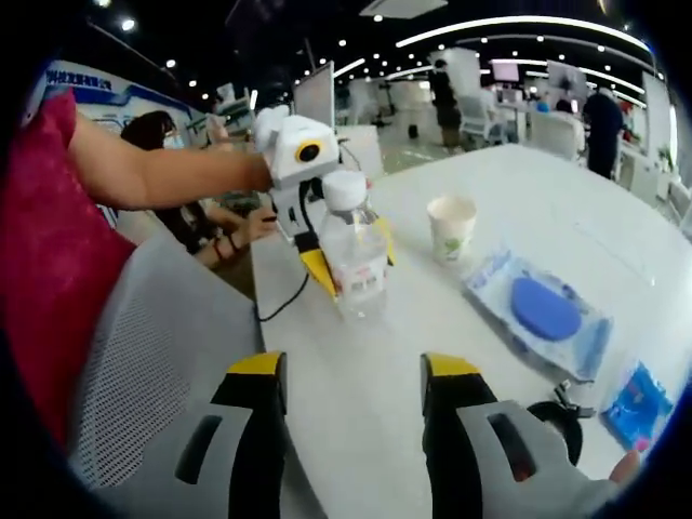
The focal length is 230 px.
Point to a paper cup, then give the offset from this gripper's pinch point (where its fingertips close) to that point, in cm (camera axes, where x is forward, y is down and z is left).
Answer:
[453,226], offset (13.7, -9.1, -11.6)

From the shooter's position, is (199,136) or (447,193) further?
(199,136)

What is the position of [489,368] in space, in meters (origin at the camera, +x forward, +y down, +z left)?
(0.181, 0.114, -0.140)

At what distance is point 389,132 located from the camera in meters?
4.51

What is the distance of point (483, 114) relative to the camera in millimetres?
2061

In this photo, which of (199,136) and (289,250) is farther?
(199,136)

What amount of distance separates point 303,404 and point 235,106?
505.1 centimetres

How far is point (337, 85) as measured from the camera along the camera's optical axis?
3.93 metres

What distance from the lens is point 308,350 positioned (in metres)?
0.25

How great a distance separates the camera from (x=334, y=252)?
0.616 feet

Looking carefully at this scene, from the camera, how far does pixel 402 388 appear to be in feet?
0.63

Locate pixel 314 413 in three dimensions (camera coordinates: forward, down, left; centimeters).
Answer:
(18.7, 15.7, 3.7)

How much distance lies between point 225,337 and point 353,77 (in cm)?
539.1

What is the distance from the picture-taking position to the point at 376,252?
0.19 meters

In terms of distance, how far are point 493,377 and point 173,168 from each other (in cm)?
46.2

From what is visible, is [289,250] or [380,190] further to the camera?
[380,190]

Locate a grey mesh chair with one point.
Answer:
[140,346]

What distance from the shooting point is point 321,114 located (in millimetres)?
612

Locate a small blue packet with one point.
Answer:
(637,406)

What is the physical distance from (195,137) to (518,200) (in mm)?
5271
